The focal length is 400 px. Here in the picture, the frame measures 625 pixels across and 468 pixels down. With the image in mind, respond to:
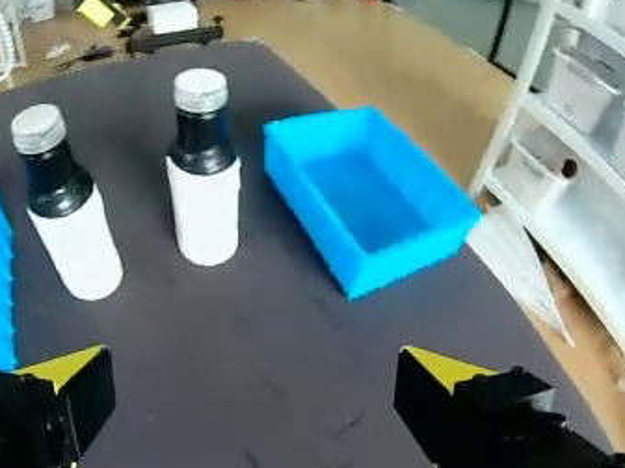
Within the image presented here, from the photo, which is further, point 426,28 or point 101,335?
point 426,28

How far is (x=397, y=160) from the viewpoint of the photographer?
0.516 m

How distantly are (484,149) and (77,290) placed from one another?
2224mm

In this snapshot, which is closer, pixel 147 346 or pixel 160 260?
pixel 147 346

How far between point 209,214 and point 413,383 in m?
0.283

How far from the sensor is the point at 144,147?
514 millimetres

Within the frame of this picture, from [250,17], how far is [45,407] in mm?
3508

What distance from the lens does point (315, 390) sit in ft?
1.092

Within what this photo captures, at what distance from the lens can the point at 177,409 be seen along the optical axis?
297 millimetres

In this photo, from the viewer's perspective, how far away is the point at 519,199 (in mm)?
1494

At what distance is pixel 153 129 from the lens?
0.546 m

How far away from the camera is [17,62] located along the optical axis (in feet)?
6.774

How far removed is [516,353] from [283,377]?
25.6cm

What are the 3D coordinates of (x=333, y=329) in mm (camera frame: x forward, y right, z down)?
(378, 22, 94)

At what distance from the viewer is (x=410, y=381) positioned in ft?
0.341

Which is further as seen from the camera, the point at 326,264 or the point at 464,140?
the point at 464,140

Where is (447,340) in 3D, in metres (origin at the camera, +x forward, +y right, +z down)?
(0.384, 0.142, 0.111)
